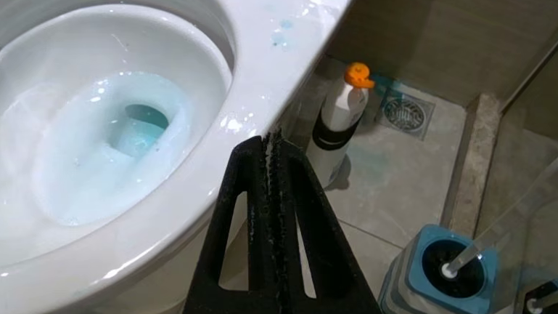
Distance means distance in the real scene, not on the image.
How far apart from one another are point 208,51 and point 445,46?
53.2cm

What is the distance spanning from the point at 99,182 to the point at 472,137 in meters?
0.666

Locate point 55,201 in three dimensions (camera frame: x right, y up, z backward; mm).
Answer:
(-253, -49, -495)

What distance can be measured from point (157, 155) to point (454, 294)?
1.329 feet

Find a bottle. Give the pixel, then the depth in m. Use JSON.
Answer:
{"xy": [337, 124], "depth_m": 0.690}

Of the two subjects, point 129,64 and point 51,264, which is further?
point 129,64

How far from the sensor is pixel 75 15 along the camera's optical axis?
0.545 metres

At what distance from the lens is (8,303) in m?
0.292

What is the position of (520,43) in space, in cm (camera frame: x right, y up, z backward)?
(40.1, 19.2, -85.3)

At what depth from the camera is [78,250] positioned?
32.4 cm

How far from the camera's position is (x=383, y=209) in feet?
2.779

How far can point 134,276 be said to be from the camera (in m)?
0.333

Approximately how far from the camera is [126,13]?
559 mm

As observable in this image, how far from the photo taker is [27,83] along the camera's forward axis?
0.527 metres

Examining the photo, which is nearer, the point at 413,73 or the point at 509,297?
the point at 509,297

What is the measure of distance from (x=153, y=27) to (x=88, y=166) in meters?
0.189

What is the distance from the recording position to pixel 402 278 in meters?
0.630

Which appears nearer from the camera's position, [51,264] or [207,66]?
[51,264]
